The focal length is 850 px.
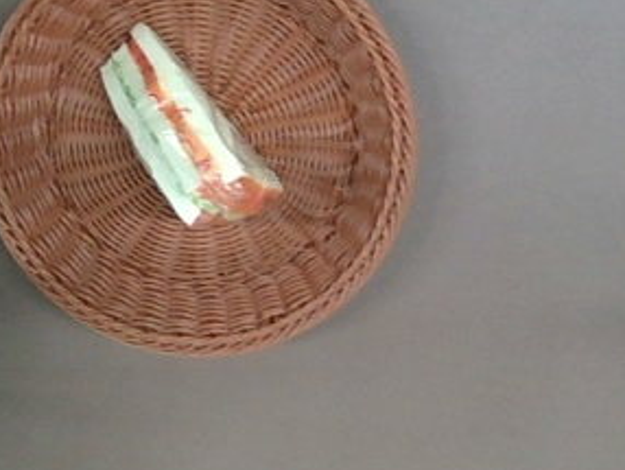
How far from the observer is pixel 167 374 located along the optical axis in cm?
65.9

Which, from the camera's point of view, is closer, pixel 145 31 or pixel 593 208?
pixel 145 31

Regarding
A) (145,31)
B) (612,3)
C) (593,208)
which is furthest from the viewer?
(593,208)

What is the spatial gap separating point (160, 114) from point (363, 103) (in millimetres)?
146

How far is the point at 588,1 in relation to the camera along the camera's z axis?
1.960 ft

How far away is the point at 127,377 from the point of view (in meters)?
0.66

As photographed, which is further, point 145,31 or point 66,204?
point 66,204

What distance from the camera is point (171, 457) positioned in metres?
0.68

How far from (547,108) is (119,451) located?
0.42 metres

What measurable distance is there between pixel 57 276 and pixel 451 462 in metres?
0.34

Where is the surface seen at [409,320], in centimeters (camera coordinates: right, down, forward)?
(7.4, 6.5, 65.5)

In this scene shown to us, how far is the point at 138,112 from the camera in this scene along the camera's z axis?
0.53 m

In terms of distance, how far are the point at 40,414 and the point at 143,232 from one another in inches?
6.82

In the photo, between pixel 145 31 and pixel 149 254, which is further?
pixel 149 254

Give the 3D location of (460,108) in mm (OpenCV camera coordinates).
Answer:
(107, -92, 614)

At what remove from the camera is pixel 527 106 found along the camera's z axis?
61.5cm

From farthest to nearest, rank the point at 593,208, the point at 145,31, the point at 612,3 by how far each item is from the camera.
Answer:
the point at 593,208
the point at 612,3
the point at 145,31

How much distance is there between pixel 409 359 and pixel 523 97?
0.712 feet

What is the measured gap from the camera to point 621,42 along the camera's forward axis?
0.61 m

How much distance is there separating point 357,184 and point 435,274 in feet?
0.33

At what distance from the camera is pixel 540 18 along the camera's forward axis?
0.60 metres

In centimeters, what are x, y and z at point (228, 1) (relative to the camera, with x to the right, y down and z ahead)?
(-5.8, -16.2, 57.8)

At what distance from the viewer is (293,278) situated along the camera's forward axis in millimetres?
612
